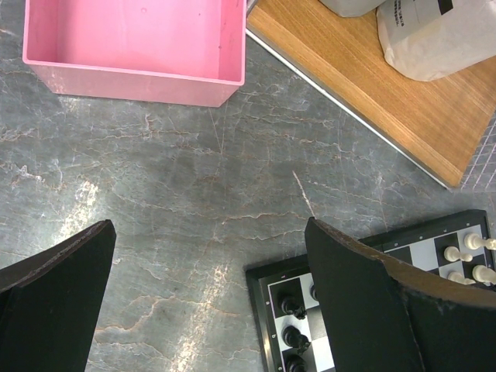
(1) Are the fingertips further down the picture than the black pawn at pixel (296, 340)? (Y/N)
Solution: N.
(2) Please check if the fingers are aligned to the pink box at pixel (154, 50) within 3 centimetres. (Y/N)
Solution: N.
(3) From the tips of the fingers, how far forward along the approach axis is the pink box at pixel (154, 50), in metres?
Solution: Approx. 0.21 metres.
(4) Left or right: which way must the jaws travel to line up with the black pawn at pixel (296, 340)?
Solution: Right.
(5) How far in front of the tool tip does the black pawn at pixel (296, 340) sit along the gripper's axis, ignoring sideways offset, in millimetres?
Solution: Approx. 5 millimetres.
